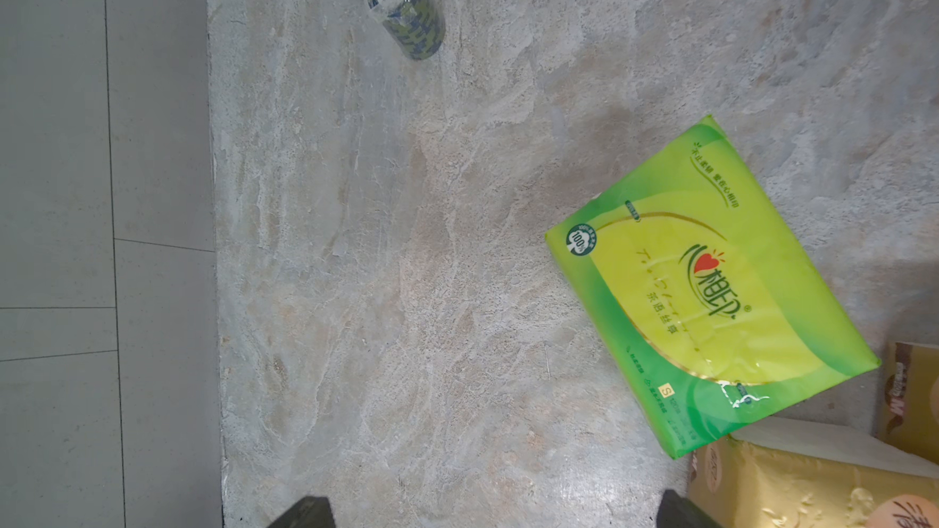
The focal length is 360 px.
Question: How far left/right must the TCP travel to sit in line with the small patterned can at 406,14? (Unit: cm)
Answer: left by 6.0

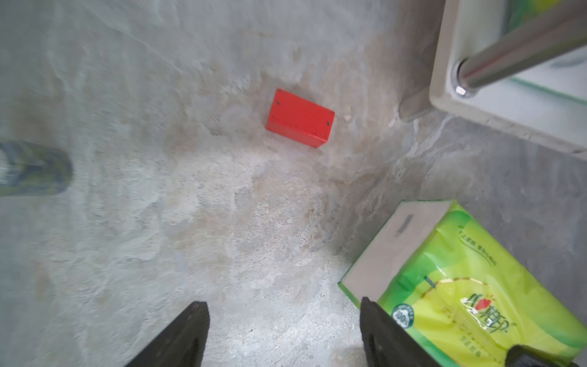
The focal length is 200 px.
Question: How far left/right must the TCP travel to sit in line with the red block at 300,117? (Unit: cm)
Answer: right by 1.3

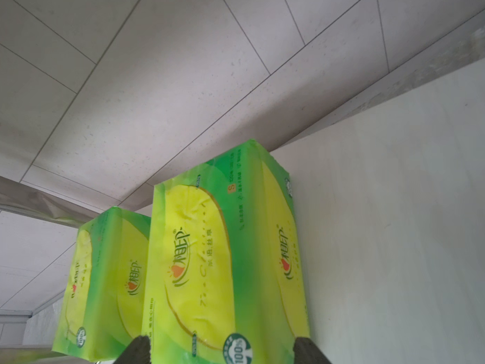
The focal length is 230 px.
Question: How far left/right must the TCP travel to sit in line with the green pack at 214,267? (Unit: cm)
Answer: left by 0.4

